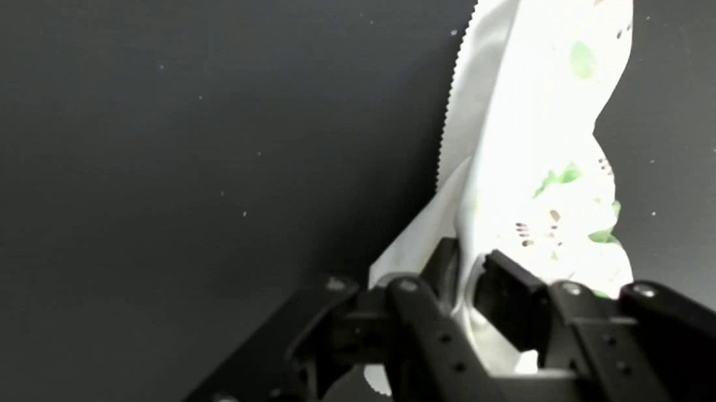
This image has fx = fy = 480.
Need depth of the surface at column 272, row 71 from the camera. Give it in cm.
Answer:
~20.1 cm
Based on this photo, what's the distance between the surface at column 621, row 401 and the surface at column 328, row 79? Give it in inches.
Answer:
~6.5 in
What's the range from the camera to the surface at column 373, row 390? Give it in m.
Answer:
~0.117 m
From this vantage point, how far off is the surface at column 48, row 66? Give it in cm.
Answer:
~18.7 cm
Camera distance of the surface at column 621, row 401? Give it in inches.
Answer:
~3.0 in
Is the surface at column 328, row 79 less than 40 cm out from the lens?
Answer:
Yep
